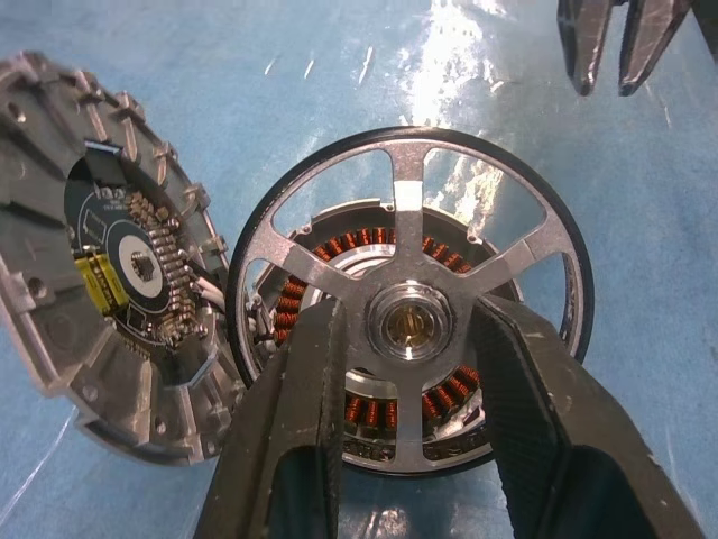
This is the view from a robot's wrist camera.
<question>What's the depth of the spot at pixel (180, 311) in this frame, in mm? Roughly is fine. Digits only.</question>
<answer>115</answer>
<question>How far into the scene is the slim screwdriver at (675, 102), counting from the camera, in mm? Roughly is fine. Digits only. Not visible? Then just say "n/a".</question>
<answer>n/a</answer>
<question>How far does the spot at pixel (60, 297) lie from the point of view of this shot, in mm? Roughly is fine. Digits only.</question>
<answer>75</answer>
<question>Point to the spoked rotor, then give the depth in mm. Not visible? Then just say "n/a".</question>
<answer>(410, 319), 96 mm</answer>
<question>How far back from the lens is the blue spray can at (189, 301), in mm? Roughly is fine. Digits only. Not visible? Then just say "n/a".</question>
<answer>n/a</answer>
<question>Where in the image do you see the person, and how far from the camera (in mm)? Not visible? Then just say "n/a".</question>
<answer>n/a</answer>
